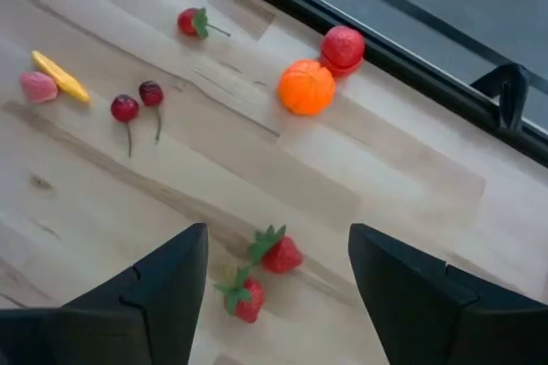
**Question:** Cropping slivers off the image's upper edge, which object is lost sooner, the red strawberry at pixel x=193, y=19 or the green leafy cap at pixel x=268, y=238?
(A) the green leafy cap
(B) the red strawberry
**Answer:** B

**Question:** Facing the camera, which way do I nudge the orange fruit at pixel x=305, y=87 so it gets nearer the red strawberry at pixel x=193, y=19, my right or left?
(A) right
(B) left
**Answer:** A

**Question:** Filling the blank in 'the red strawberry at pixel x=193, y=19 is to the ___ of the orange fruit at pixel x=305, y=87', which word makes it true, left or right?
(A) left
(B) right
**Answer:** A

